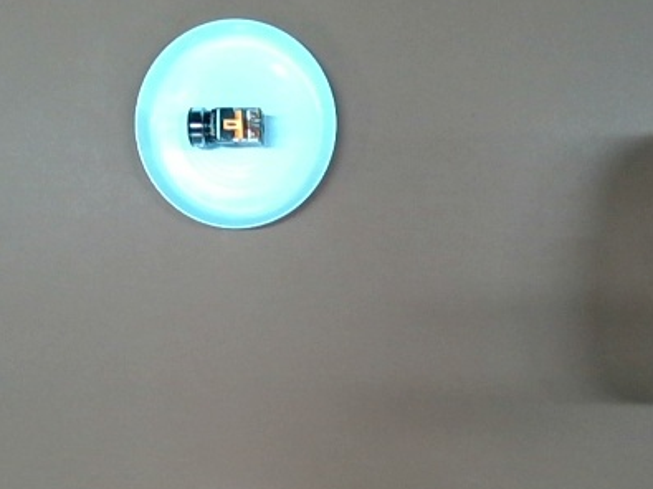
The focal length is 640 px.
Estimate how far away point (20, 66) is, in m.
0.602
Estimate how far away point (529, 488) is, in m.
0.653
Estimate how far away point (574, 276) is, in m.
0.615
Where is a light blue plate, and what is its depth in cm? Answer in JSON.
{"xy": [228, 63], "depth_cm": 58.7}
